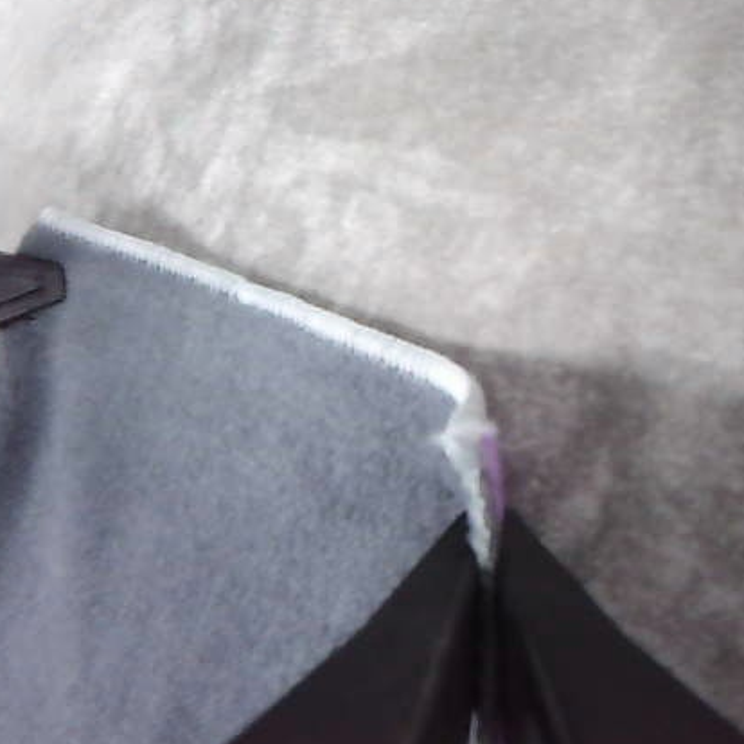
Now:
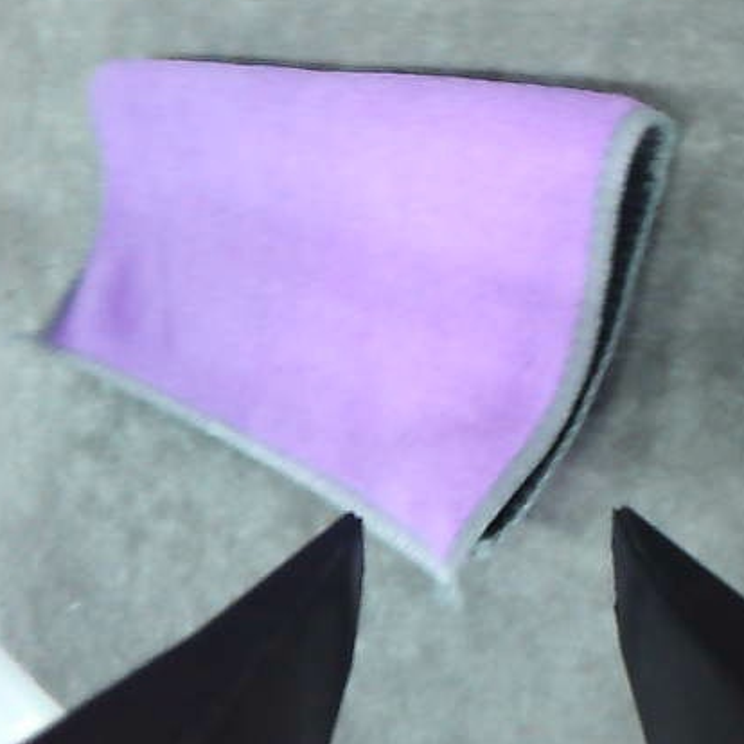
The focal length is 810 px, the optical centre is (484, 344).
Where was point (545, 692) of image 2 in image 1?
out of view
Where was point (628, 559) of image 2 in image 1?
on the gripper
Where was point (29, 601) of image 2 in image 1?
out of view
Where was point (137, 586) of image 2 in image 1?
out of view
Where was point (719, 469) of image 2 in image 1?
out of view
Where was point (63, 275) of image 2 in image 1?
out of view
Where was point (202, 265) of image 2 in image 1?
out of view
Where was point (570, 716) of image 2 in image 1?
out of view
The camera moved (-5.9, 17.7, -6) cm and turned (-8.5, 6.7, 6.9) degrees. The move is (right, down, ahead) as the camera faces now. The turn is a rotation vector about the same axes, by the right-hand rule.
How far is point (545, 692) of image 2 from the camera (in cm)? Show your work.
In image 1: out of view, so can't triangulate
Depth: about 20.3 cm
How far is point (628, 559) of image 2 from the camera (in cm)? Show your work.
In image 1: it moves with the camera, so can't triangulate
Depth: about 10.9 cm
